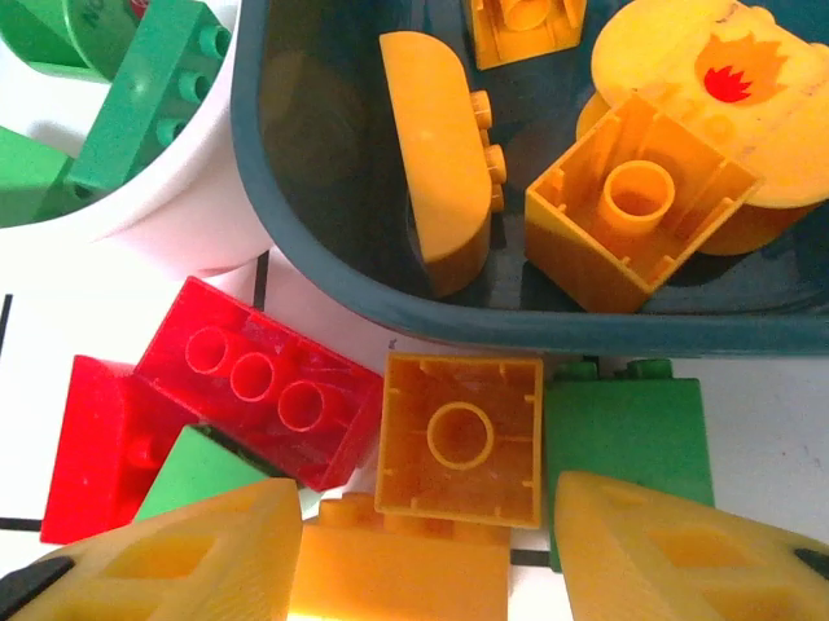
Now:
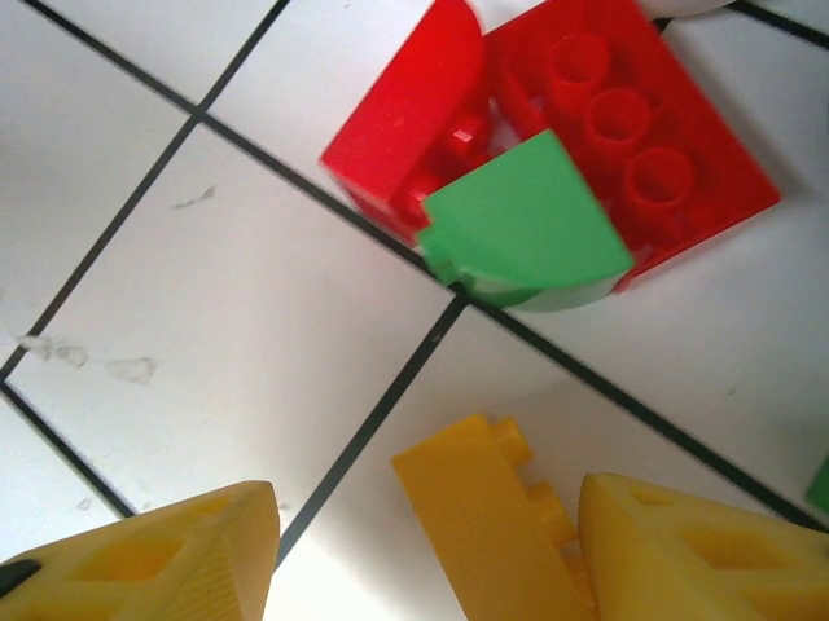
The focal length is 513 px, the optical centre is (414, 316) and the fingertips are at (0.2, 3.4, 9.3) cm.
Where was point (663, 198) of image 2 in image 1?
[310, 419]
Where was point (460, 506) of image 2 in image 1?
out of view
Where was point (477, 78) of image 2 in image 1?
[129, 411]
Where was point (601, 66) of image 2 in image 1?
[225, 345]
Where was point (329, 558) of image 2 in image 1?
out of view
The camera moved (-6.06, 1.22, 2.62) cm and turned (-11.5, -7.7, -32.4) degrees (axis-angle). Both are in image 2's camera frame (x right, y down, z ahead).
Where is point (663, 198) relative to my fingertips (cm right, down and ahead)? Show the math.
In image 1: (310, 419)
Lens distortion: small
With the camera's turn undone = (310, 419) rotated by (11.5, 7.7, 32.4) degrees = (368, 268)
Parallax in x = 368 − 663 = -295 px
Pixels from centre = 368 − 414 = -46 px
Depth = (focal length × move right − pixels from centre × move ahead) ÷ parallax = (513 × (-6.06) − (-46) × 2.62) ÷ (-295) = (-3108.78 − (-120.52)) ÷ (-295) = -2988.26 ÷ (-295) = 10.1 cm
Right of the camera = (x − centre x) × depth ÷ focal length = (663 − 414) × 10.1 ÷ 513 = 4.9 cm
Down from the camera = (y − centre y) × depth ÷ focal length = (198 − 316) × 10.1 ÷ 513 = -2.3 cm
Offset = (right, down, depth) − fingertips = (4.9, -2.3, 10.1) − (0.2, 3.4, 9.3) = (4.7, -5.7, 0.8) cm
Is that point where the fingertips would close? no
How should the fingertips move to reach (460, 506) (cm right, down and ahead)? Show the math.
In image 1: out of view, so can't triangulate
Depth ≈ 10.8 cm
Right of the camera = (x − centre x) × depth ÷ focal length = (460 − 414) × 10.8 ÷ 513 = 1.0 cm
Down from the camera = (y − centre y) × depth ÷ focal length = (506 − 316) × 10.8 ÷ 513 = 4.0 cm
Offset = (right, down, depth) − fingertips = (1.0, 4.0, 10.8) − (0.2, 3.4, 9.3) = (0.8, 0.6, 1.5) cm
Is that point where the fingertips would close? maybe
